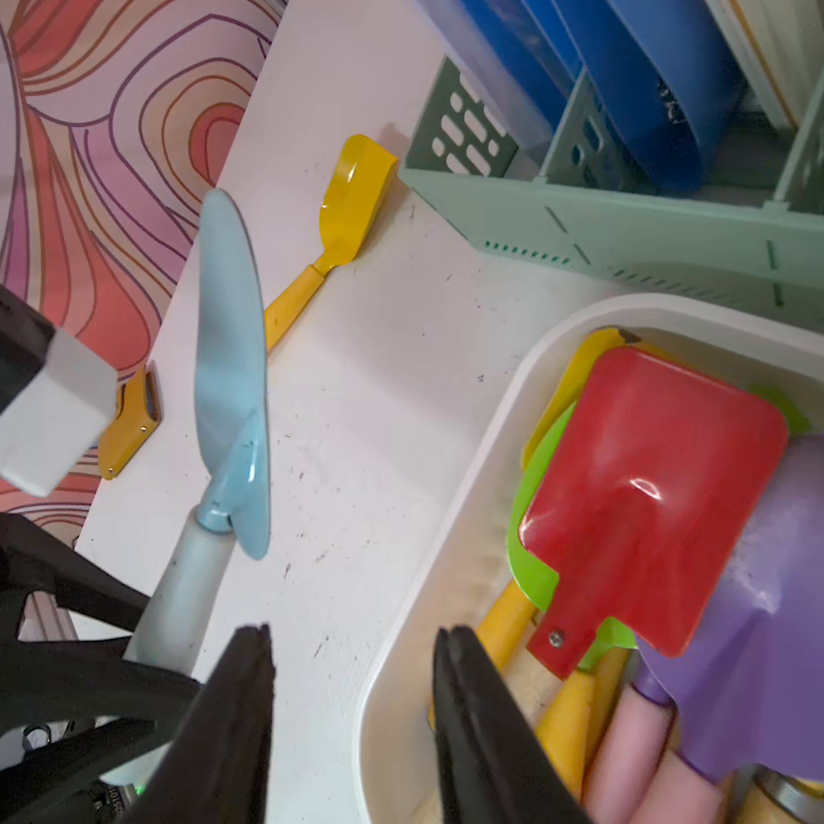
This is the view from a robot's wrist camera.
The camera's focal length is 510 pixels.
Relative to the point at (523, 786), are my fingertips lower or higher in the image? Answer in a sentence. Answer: The fingertips are higher in the image.
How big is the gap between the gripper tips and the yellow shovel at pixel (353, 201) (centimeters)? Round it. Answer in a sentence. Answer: The Euclidean distance from the gripper fingertips to the yellow shovel at pixel (353, 201) is 34cm.
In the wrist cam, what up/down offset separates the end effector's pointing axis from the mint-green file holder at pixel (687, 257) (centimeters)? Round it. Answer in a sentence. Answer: The up/down offset of the mint-green file holder at pixel (687, 257) from the tool axis, in the gripper's frame, is 3cm up.
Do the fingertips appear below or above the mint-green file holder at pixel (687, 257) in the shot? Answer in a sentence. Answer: The fingertips appear below the mint-green file holder at pixel (687, 257) in the shot.
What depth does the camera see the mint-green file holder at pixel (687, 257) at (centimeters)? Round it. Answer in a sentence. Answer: Relative to the camera, the mint-green file holder at pixel (687, 257) sits at a depth of 21cm.
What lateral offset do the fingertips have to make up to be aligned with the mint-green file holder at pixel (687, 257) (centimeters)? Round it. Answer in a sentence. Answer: Lining my fingers up with the mint-green file holder at pixel (687, 257) takes a sideways move of 13cm right.
